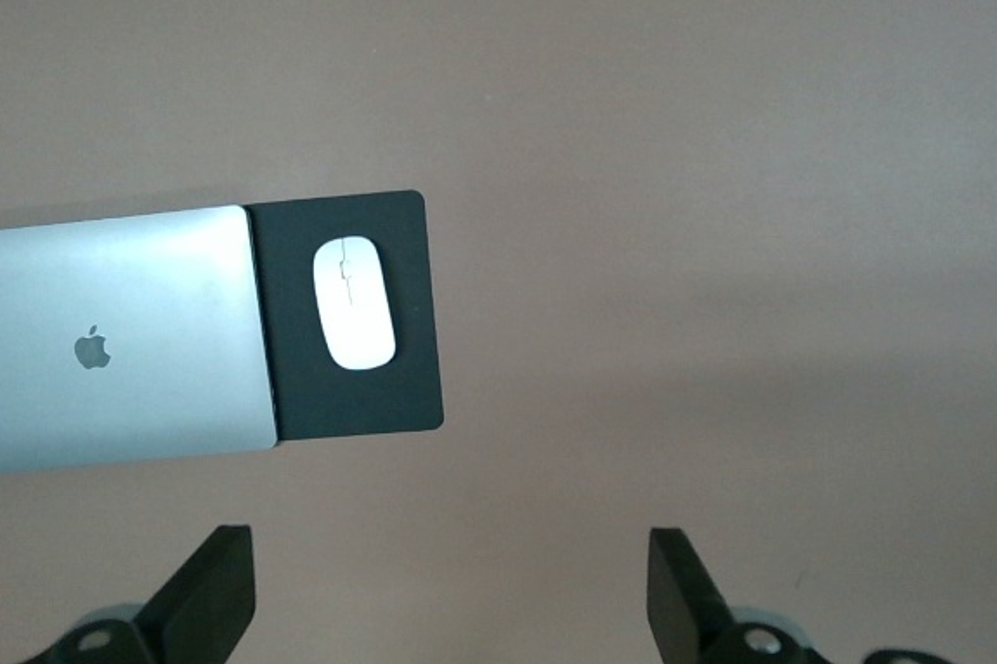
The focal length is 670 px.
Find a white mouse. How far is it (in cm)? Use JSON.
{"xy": [354, 311], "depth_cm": 56.8}
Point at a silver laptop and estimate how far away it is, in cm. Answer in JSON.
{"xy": [96, 340], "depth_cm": 57.6}
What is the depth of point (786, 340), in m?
0.580
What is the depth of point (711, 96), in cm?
56.0
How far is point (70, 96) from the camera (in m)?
0.567
